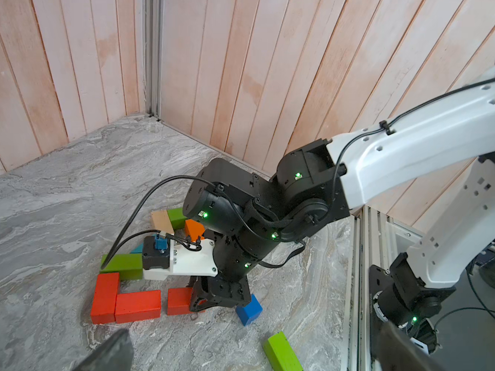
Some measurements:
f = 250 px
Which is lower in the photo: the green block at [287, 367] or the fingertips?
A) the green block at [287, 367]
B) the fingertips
A)
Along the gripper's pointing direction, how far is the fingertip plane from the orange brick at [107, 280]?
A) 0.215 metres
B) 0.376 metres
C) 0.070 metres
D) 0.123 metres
A)
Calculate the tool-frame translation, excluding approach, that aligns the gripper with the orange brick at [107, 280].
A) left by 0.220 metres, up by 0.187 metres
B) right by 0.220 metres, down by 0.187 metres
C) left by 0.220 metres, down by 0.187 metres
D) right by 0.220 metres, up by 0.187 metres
C)
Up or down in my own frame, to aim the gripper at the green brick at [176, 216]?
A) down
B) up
A)
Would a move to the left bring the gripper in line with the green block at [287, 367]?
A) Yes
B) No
B)
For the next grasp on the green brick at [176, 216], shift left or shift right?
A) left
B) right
A)
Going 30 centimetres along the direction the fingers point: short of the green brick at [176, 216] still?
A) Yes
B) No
A)
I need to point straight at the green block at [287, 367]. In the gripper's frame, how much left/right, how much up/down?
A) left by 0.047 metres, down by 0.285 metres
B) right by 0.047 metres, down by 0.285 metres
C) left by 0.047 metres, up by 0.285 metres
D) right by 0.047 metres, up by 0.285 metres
B)
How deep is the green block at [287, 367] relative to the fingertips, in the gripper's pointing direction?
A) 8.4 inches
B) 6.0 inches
B)
